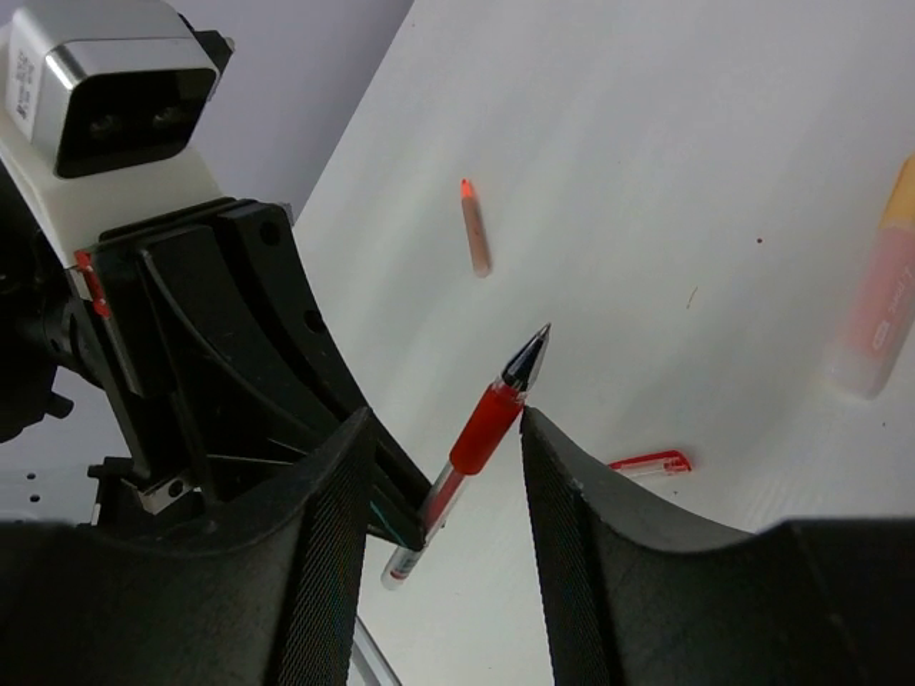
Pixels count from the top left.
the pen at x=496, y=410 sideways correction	1.2 cm to the right
